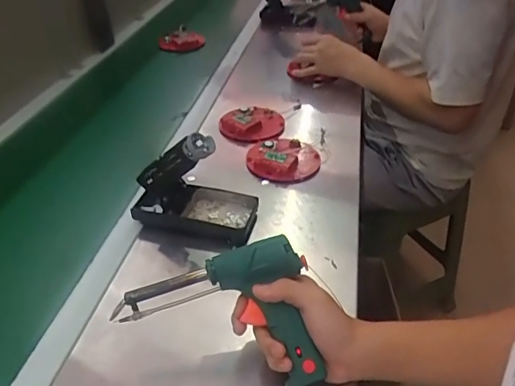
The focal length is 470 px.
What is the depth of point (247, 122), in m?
0.89
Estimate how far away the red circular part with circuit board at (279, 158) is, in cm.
78.7
